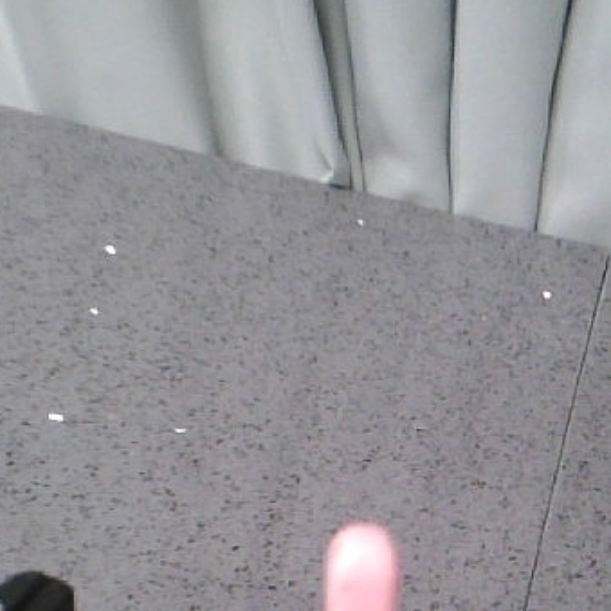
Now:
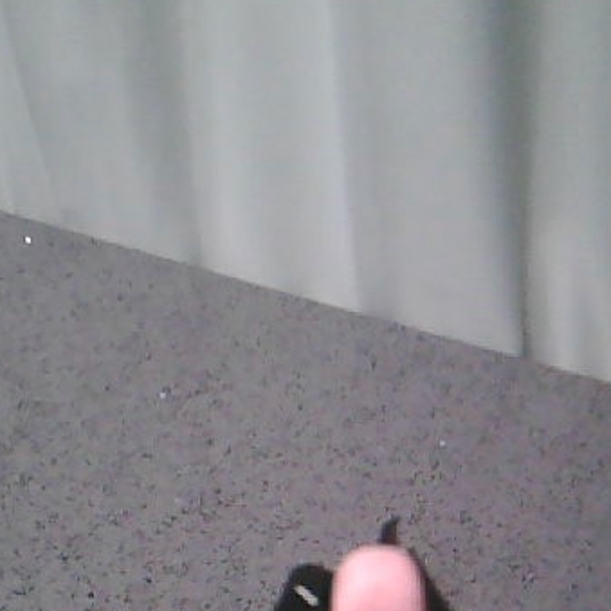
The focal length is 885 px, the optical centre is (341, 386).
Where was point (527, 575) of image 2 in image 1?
[175, 375]
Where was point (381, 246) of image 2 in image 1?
[43, 34]
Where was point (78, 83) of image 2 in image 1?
out of view
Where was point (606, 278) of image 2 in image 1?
[274, 62]
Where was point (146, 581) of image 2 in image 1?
out of view
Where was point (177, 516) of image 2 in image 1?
out of view
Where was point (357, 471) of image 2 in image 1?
[12, 285]
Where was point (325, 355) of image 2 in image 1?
out of view
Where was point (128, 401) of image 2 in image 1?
out of view
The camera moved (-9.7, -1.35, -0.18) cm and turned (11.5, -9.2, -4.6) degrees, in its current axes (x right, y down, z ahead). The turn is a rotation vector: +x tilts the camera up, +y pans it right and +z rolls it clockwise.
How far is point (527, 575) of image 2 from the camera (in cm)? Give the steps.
In image 1: (175, 375)
Lens distortion: small
Corrected for the turn = (175, 375) rotated by (-11.5, 9.2, 4.6) degrees = (312, 546)
Parallax in x = 312 - 527 = -215 px
Pixels from centre = 312 - 341 = -29 px
Depth = (focal length · move right - pixels from centre · move ahead) / parallax = (885 · (-9.7) - (-29) · (-0.18)) / (-215) = (-8584.5 - 5.22) / (-215) = -8589.72 / (-215) = 40.0 cm
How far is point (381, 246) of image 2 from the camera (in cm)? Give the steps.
In image 1: (43, 34)
Lens distortion: small
Corrected for the turn = (43, 34) rotated by (-11.5, 9.2, 4.6) degrees = (226, 221)
Parallax in x = 226 - 381 = -155 px
Pixels from centre = 226 - 341 = -115 px
Depth = (focal length · move right - pixels from centre · move ahead) / parallax = (885 · (-9.7) - (-115) · (-0.18)) / (-155) = (-8584.5 - 20.7) / (-155) = -8605.2 / (-155) = 55.5 cm
